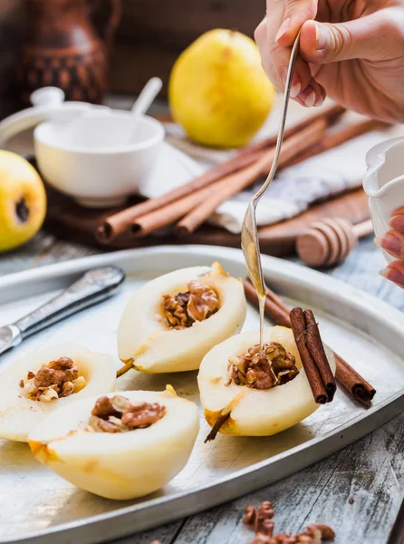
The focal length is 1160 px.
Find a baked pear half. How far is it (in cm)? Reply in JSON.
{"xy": [119, 441], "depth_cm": 55.1}
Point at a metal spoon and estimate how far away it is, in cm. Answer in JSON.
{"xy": [250, 213], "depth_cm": 60.7}
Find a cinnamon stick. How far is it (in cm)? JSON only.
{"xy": [205, 179], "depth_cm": 84.2}
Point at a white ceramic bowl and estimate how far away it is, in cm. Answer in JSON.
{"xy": [98, 156], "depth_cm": 80.0}
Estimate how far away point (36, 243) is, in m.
0.805
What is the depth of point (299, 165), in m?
0.898
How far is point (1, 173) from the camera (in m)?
0.758
